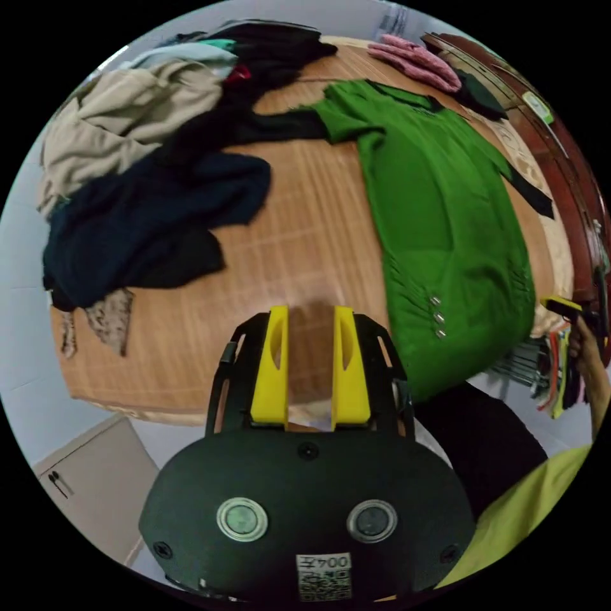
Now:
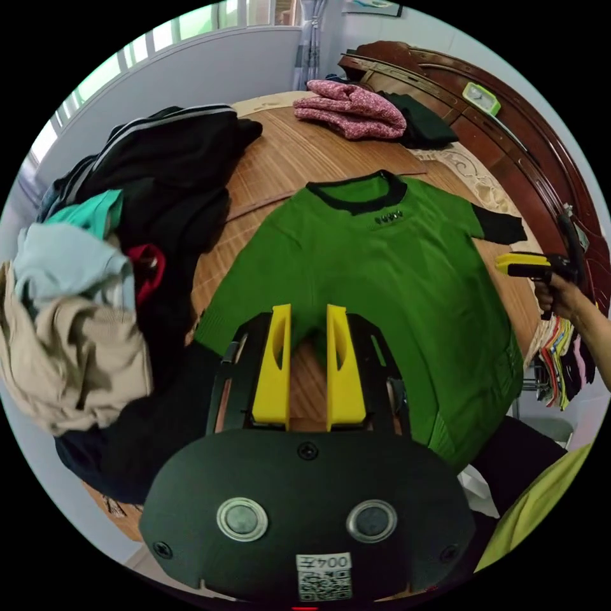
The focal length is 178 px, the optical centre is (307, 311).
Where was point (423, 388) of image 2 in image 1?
[442, 218]
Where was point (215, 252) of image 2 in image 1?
[282, 90]
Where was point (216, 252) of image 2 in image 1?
[283, 90]
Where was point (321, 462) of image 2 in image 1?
on the gripper
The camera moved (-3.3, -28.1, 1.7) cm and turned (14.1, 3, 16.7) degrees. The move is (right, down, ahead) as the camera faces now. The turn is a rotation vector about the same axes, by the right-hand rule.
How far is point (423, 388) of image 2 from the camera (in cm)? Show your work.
Same point in image 1: (442, 218)
Lens distortion: too large to triangulate
Depth by eye ~ 25.2 cm
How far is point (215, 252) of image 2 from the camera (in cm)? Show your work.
Same point in image 1: (282, 90)
Lens distortion: too large to triangulate
Depth by eye ~ 28.1 cm
